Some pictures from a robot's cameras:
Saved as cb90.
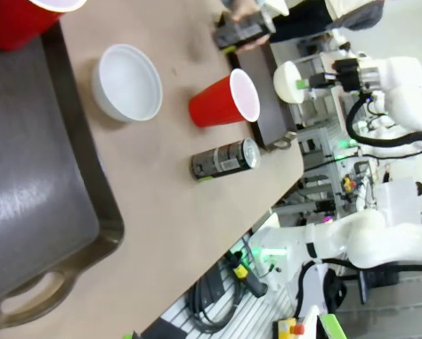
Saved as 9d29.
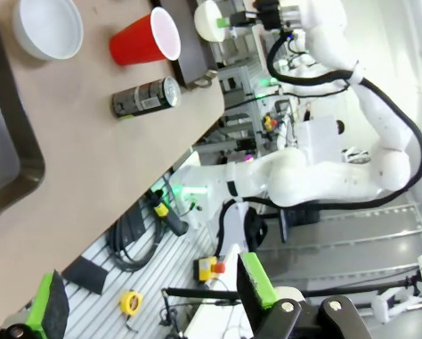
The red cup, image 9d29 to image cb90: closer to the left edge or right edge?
Right edge.
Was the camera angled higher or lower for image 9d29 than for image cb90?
Lower.
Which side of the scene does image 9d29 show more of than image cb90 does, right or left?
Right.
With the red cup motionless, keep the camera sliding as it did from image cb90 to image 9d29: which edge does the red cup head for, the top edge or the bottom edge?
The top edge.
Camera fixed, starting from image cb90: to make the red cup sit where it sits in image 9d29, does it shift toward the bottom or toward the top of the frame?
Toward the top.
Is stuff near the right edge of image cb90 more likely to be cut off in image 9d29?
No.
